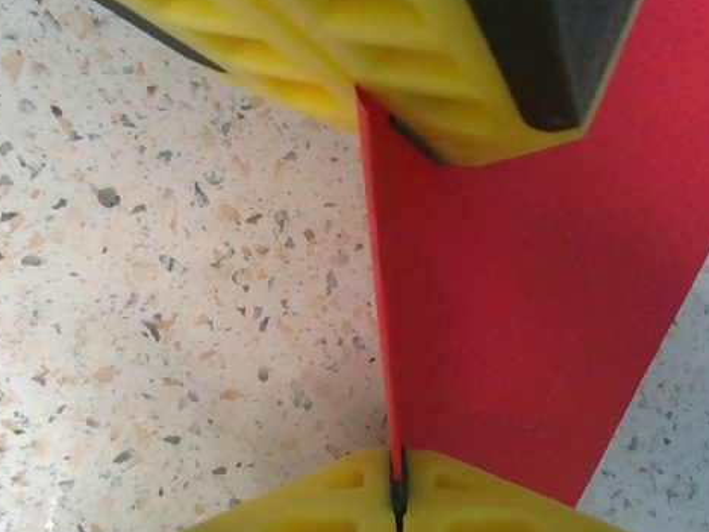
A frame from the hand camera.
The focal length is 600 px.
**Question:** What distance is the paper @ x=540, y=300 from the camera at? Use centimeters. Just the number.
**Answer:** 11.6

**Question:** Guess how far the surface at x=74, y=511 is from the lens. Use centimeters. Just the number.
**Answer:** 10.2

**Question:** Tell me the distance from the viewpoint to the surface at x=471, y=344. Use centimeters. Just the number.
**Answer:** 11.1

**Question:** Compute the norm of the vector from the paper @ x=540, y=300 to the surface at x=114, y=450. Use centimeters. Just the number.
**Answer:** 8.3

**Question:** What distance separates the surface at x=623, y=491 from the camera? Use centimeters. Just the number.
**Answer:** 12.4

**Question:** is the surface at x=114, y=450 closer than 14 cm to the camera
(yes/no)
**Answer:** Yes.

